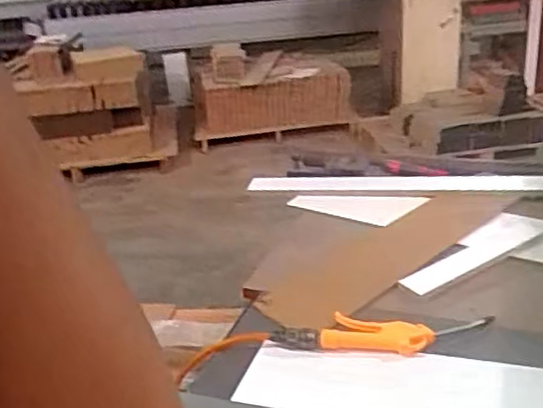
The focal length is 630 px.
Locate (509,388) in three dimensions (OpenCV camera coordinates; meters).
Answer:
(0.267, 0.207, 0.694)

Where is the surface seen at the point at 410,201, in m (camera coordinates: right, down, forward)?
(0.261, -0.005, 1.167)

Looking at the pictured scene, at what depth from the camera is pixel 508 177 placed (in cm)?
115.9

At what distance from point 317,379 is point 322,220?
46.1 centimetres

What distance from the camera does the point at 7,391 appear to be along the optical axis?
180mm

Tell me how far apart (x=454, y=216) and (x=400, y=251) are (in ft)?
0.377

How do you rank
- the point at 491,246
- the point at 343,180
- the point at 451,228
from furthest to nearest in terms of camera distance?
1. the point at 343,180
2. the point at 451,228
3. the point at 491,246

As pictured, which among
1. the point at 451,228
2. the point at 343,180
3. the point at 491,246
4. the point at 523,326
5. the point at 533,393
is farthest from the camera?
the point at 343,180

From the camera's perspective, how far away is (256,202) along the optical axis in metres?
2.905

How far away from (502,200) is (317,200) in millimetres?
341

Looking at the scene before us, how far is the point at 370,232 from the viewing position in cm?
114.3

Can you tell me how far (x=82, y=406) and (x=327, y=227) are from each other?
1.015 m

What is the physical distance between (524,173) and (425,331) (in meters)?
0.552

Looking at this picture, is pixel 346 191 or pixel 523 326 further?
pixel 346 191

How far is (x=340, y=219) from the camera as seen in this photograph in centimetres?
115.7

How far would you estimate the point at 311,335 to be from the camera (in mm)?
783

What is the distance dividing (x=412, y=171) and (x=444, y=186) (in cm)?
8.3

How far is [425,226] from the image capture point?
111.3cm

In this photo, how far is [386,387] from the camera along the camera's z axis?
0.721m

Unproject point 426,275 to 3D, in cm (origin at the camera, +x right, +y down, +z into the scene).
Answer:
(23.4, 10.8, 93.8)

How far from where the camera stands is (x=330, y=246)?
119.8 cm

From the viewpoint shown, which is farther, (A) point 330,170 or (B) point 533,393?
(A) point 330,170

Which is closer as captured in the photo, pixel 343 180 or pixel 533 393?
pixel 533 393
